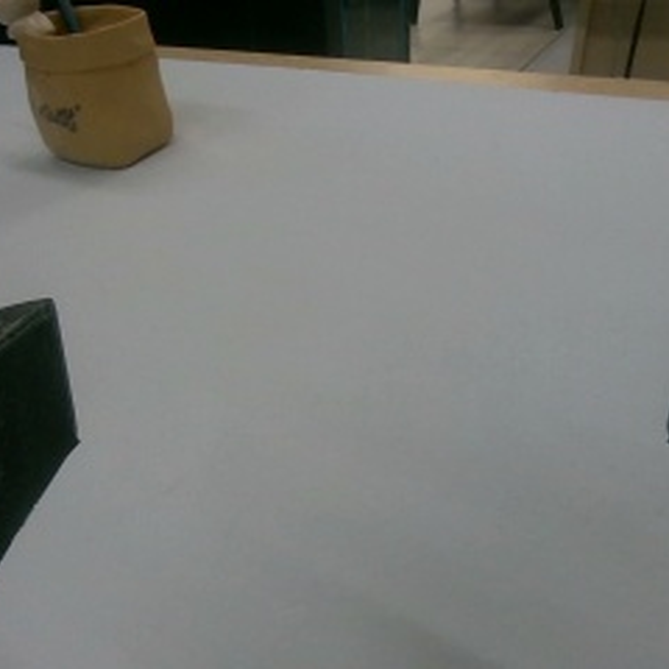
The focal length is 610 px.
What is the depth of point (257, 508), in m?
0.17
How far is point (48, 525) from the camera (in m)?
0.17
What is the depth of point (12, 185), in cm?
36.6
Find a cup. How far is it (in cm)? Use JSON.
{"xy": [93, 68], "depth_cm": 33.1}
